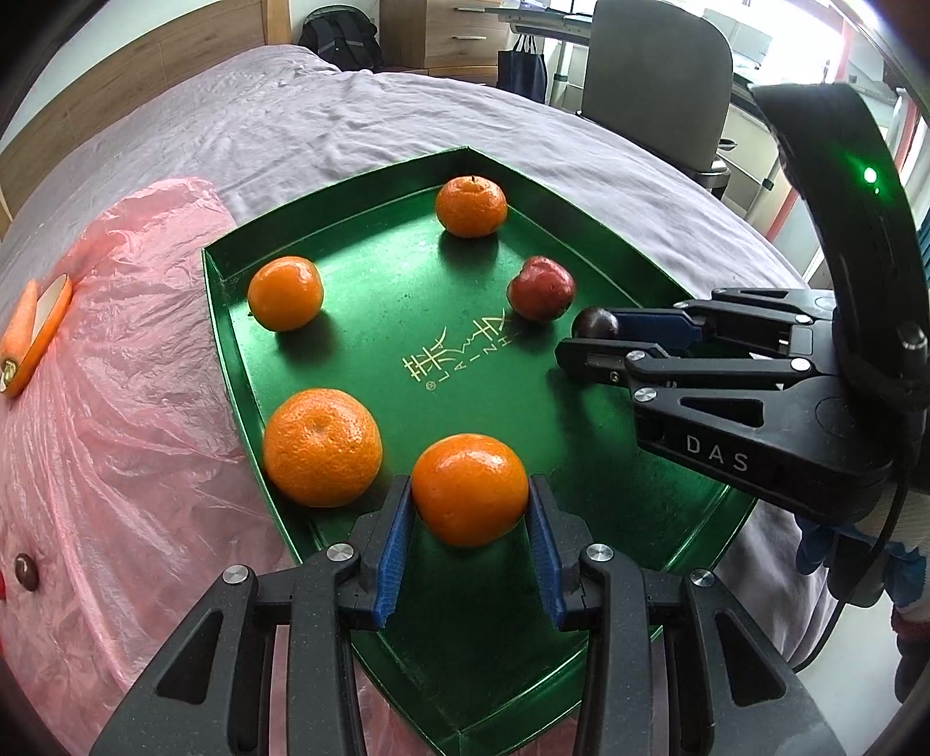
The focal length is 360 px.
The physical width of the apple located at (540,292) comes out to 3.0 centimetres.
The distance between the lens and the smooth orange located at (469,203) is 19.3 centimetres.
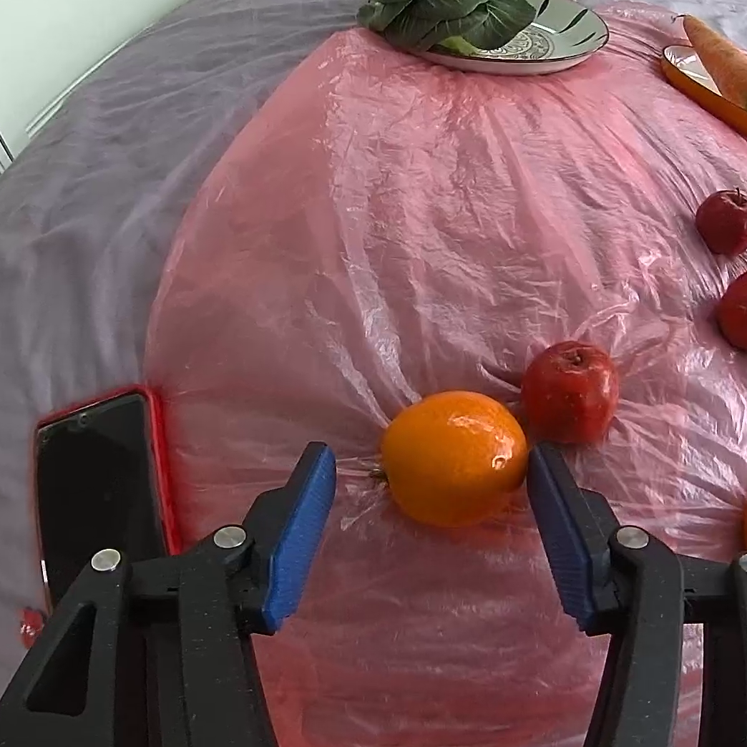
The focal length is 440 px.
The physical width of the smooth orange located at (454,454) comes out to 3.8 centimetres.
The distance between the lens and the pink plastic sheet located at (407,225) is 16.0 centimetres.
